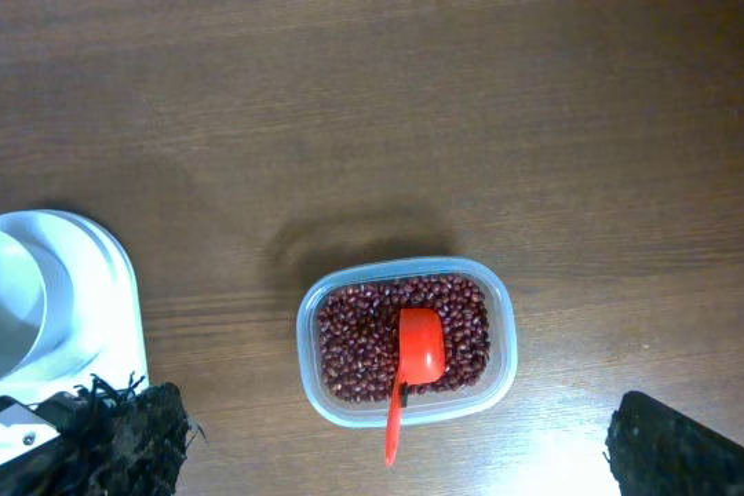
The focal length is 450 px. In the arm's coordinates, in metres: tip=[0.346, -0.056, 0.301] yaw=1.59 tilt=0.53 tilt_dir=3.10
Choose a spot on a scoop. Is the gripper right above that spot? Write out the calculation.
Scoop: at (422, 335)
Spot straight below the gripper: (395, 325)
Gap right in the image ≈ 0.020 m
Gap up in the image ≈ -0.006 m
Image right, in the arm's axes = (cos(yaw), sin(yaw)) = (cos(1.59), sin(1.59)) = (-0.019, 1.000)
Image up, in the arm's axes = (-sin(yaw), cos(yaw)) = (-1.000, -0.019)
Move = gap right · image right + gap up · image up = 0.020 · (-0.019, 1.000) + (-0.006) · (-1.000, -0.019) = (0.006, 0.020) m
New position = tip + move = (0.346, -0.056) + (0.006, 0.020) = (0.352, -0.036) m
Length of the move = √(0.006² + 0.020²) = 0.021 m
Lined up (within 0.02 m)? 0.021 ≥ 0.02, so no
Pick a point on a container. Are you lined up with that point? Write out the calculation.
Container: at (433, 407)
Spot straight below the gripper: (395, 325)
Gap right in the image ≈ 0.029 m
Gap up in the image ≈ -0.059 m
Image right, in the arm's axes = (cos(yaw), sin(yaw)) = (cos(1.59), sin(1.59)) = (-0.019, 1.000)
Image up, in the arm's axes = (-sin(yaw), cos(yaw)) = (-1.000, -0.019)
Move = gap right · image right + gap up · image up = 0.029 · (-0.019, 1.000) + (-0.059) · (-1.000, -0.019) = (0.058, 0.030) m
New position = tip + move = (0.346, -0.056) + (0.058, 0.030) = (0.404, -0.026) m
Length of the move = √(0.058² + 0.030²) = 0.065 m
Lined up (within 0.02 m)? 0.065 ≥ 0.02, so no
